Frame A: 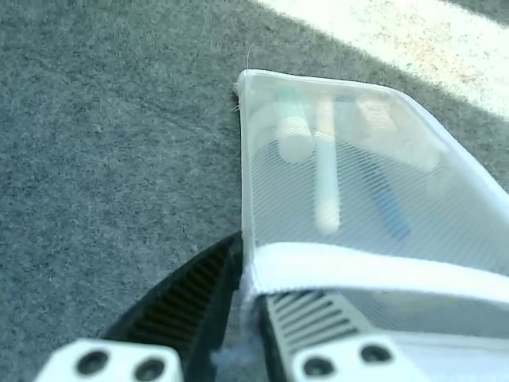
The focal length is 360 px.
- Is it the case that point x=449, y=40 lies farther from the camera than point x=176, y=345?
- Yes.
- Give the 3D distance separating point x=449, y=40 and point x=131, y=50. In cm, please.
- Around 25.0 centimetres.
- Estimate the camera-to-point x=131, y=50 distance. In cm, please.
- Around 28.2 centimetres.
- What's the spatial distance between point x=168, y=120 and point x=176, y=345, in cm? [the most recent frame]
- Around 22.2 centimetres.
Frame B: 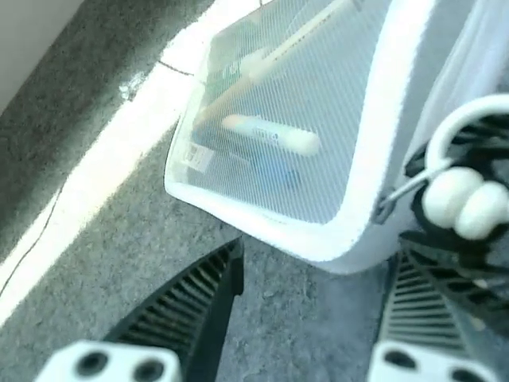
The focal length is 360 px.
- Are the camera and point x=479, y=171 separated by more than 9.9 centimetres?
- No.
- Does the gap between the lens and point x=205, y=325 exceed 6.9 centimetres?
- Yes.
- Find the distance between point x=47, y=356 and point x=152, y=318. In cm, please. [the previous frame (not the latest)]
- Around 23.9 centimetres.
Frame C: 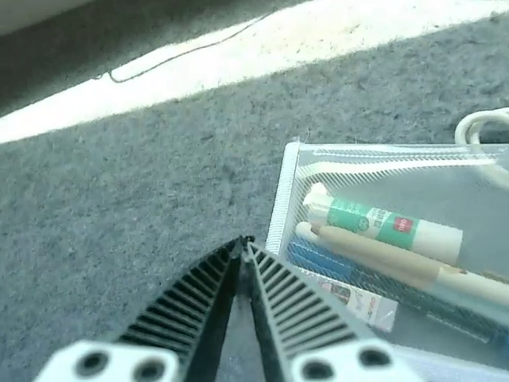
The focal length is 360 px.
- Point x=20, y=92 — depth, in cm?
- Around 40.0 centimetres.
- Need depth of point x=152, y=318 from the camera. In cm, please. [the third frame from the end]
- Around 9.0 centimetres.
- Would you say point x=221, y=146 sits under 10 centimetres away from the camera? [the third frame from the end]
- No.
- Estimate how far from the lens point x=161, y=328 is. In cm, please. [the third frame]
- Around 8.7 centimetres.
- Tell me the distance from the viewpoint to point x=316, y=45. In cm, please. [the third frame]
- Around 30.0 centimetres.
